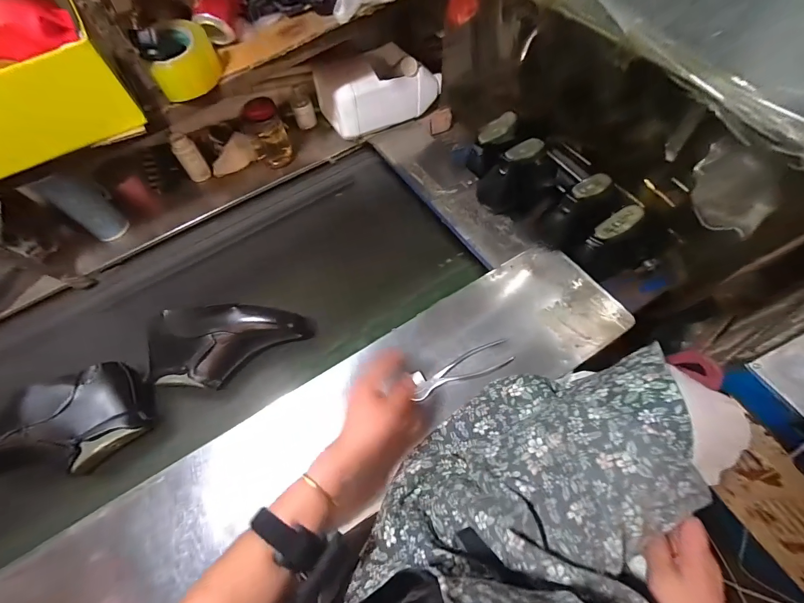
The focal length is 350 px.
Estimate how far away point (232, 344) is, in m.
0.577
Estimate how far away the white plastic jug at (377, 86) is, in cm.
87.2
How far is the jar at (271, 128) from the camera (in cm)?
81.3
